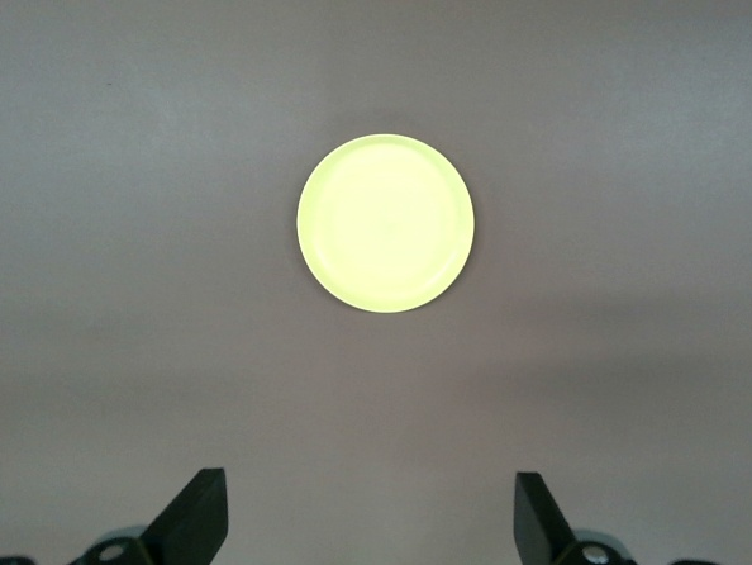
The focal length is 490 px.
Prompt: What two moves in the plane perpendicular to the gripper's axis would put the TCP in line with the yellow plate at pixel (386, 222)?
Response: left by 0.9 centimeters; up by 10.7 centimeters

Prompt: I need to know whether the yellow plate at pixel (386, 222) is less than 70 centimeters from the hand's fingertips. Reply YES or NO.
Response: YES

